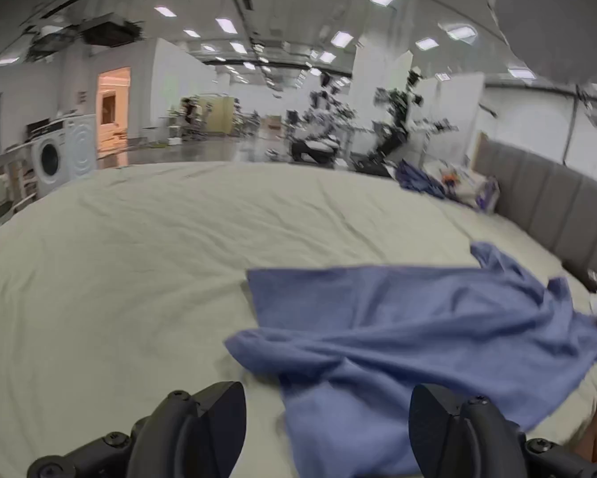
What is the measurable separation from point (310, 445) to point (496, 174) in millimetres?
1327

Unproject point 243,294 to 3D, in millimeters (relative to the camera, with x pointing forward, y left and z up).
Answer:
(290, 66, -64)

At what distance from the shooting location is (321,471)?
11.5 cm

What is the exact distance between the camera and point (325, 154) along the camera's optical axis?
13.502 feet

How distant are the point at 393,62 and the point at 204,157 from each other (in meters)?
4.770

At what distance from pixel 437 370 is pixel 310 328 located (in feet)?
0.436

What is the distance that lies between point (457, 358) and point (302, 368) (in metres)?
0.165

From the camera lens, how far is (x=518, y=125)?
209.94 inches

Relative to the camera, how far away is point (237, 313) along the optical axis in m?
0.260

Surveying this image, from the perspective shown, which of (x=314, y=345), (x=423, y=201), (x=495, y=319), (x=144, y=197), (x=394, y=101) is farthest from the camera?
(x=394, y=101)

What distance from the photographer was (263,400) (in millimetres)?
172

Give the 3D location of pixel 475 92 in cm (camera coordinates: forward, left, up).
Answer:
(213.9, -194.1, 180.8)

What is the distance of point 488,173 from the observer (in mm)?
998

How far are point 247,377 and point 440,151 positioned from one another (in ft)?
11.719

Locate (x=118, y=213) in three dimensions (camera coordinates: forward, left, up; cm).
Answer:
(48.7, 40.8, 7.2)

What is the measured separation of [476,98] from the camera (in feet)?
7.003

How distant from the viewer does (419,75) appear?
7.538ft

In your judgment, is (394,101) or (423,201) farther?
(394,101)

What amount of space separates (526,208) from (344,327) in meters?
1.071

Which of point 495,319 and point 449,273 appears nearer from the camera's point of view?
point 495,319

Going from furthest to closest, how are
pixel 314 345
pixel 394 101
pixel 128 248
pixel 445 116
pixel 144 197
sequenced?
pixel 445 116 > pixel 394 101 > pixel 144 197 > pixel 128 248 > pixel 314 345

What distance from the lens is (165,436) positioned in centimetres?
5.3

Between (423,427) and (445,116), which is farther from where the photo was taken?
(445,116)
